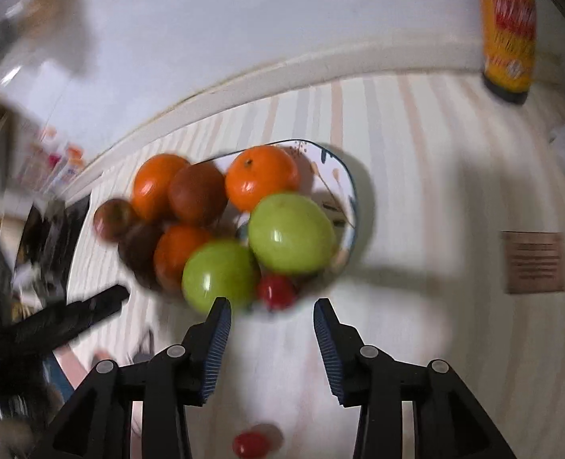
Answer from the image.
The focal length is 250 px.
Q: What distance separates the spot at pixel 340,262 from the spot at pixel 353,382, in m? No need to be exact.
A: 0.10 m
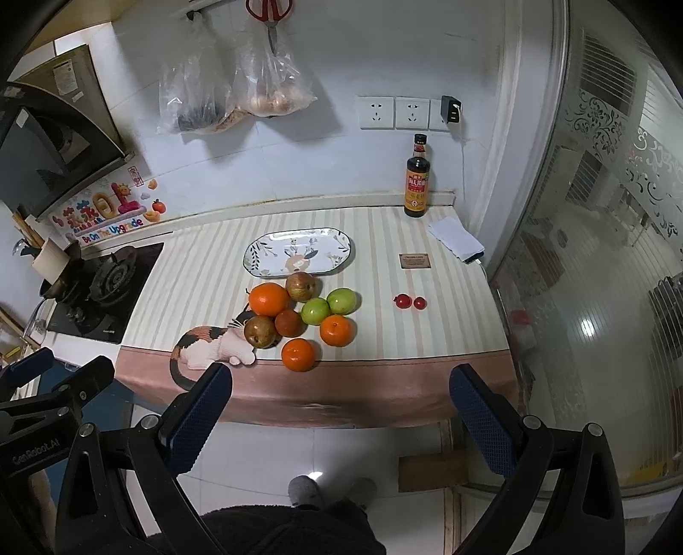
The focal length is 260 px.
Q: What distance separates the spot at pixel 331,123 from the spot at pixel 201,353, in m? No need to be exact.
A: 0.63 m
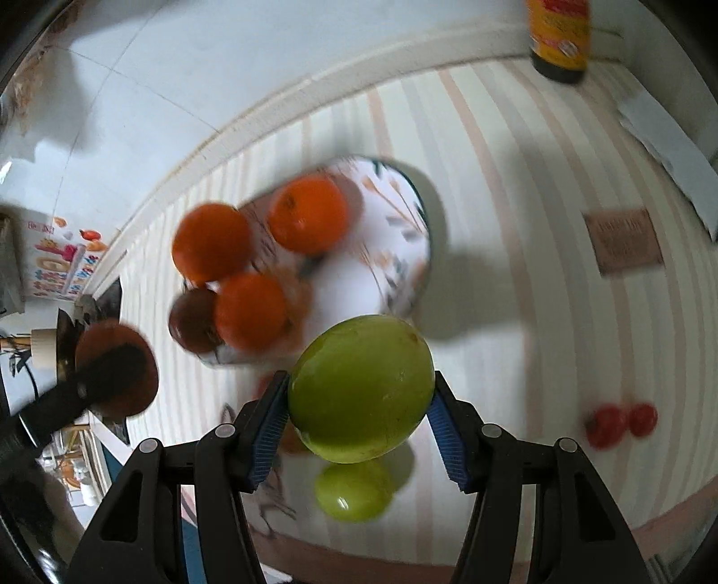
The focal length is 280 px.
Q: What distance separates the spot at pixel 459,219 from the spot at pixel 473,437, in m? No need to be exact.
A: 0.16 m
